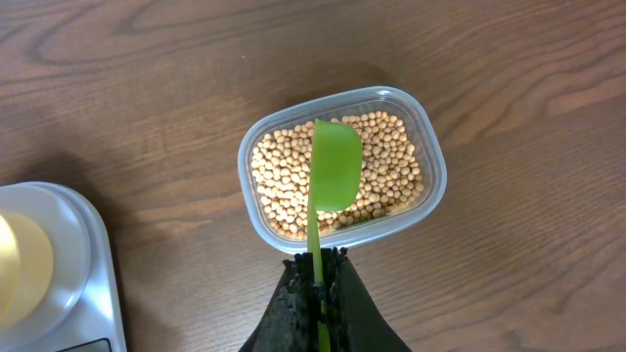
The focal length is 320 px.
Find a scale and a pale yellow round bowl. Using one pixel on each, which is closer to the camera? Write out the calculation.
Scale: at (72, 323), depth ~ 28.2 cm
Pale yellow round bowl: at (31, 241), depth ~ 25.3 cm
Comparison: 25.3 < 28.2
Closer to the camera: pale yellow round bowl
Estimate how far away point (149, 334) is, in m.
0.301
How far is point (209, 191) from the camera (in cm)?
32.6
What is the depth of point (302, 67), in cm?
35.0
